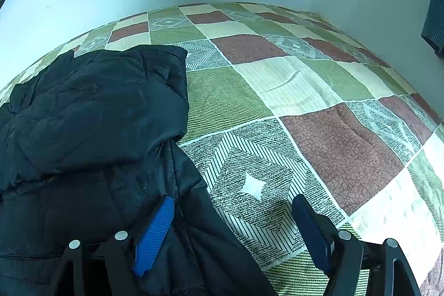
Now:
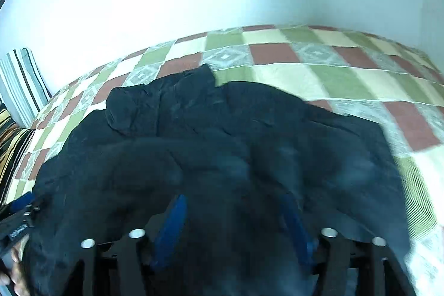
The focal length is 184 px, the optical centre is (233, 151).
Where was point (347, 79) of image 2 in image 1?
[183, 32]
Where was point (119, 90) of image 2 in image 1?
[19, 85]
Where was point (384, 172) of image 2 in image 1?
[158, 70]
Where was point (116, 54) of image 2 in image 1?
[26, 63]
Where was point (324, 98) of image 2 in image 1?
hidden
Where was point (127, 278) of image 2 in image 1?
on the gripper
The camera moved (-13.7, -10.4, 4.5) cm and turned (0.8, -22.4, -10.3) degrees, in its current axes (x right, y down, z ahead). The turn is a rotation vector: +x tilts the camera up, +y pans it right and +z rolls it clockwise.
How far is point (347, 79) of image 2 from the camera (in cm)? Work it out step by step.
Same point in image 1: (183, 32)
Lens distortion: too large to triangulate
Estimated depth ≈ 25.7 cm
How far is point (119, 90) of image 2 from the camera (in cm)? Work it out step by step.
Same point in image 1: (19, 85)
Lens distortion: too large to triangulate
Estimated depth ≈ 27.9 cm
